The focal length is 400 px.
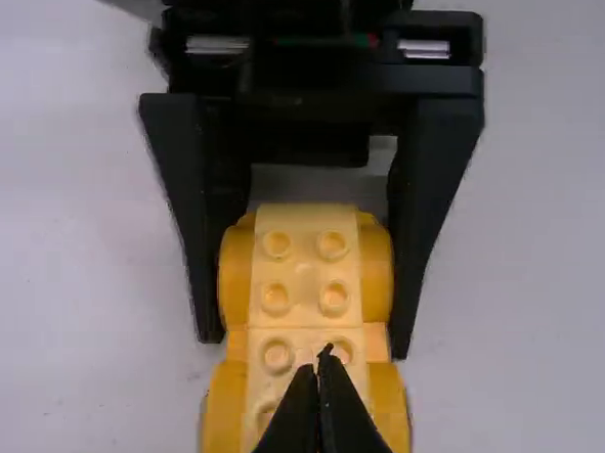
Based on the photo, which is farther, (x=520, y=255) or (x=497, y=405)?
(x=520, y=255)

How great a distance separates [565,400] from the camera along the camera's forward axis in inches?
5.23

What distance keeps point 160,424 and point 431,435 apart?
0.09 meters

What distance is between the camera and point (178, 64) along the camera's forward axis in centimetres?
12.3

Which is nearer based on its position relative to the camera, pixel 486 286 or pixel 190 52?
pixel 190 52

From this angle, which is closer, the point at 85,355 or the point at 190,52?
the point at 190,52

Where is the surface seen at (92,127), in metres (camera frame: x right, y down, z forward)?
(-0.098, -0.046, 0.191)

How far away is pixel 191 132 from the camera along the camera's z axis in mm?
114

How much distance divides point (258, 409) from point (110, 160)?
0.13 metres

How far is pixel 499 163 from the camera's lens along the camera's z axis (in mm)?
180

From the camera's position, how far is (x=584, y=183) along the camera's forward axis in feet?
0.57

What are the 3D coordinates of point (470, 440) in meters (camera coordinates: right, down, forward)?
(0.056, 0.071, 0.128)

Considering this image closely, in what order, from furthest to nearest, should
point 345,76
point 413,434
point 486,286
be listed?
point 486,286 > point 413,434 > point 345,76

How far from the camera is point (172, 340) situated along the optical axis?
14.4 cm

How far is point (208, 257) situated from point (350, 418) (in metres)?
0.07

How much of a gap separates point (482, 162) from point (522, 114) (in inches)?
1.55

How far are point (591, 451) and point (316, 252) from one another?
113mm

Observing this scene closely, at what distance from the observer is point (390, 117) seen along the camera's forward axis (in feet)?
0.40

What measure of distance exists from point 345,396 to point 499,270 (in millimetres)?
110

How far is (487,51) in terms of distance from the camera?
0.21 metres

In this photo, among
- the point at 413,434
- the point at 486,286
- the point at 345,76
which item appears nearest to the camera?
the point at 345,76

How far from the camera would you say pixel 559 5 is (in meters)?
0.23

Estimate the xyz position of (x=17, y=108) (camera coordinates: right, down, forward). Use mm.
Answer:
(-136, -56, 197)
